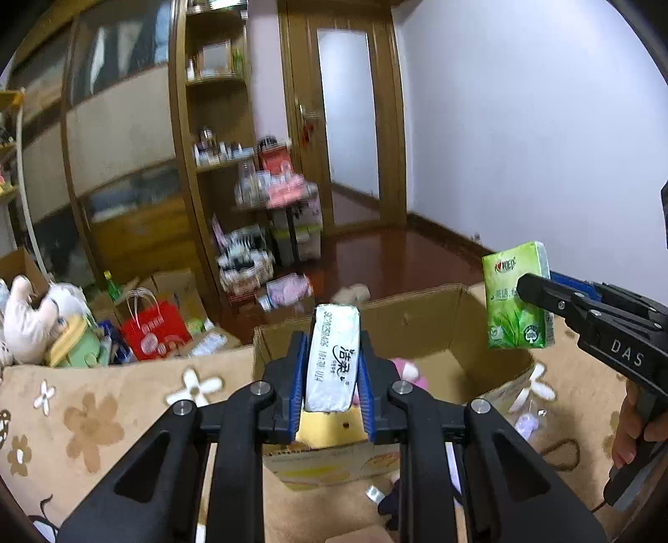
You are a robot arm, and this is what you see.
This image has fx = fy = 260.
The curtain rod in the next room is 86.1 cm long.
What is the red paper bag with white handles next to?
Cardboard boxes and plush toys
Nearer to camera: the box @ column 426, row 322, or the white pack @ column 332, row 355?
Between the box @ column 426, row 322 and the white pack @ column 332, row 355, the one more in the foreground is the white pack.
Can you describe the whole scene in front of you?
A white packet with dark lettering is between my gripper's fingers, above an open cardboard box on a flower-patterned cloth. To the right, another black gripper, held by a person's hand, has a green packet. Behind are a wardrobe, shelves of small items, a wooden door with a tall pane, and a cluttered corner with toys and a bag.
Find the distance between the surface at column 281, row 292 and the surface at column 203, row 432. I need it in centimeters.
The real-world distance between the surface at column 281, row 292 and the surface at column 203, row 432 is approximately 108.9 cm.
What's the distance between the white pack @ column 332, row 355 and the box @ column 426, row 322 in centimeters?
Measured in 3D, the distance from the white pack @ column 332, row 355 to the box @ column 426, row 322 is 23.4 cm.
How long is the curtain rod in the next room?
86.1 cm
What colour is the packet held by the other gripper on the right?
The packet is mostly green, with some white.
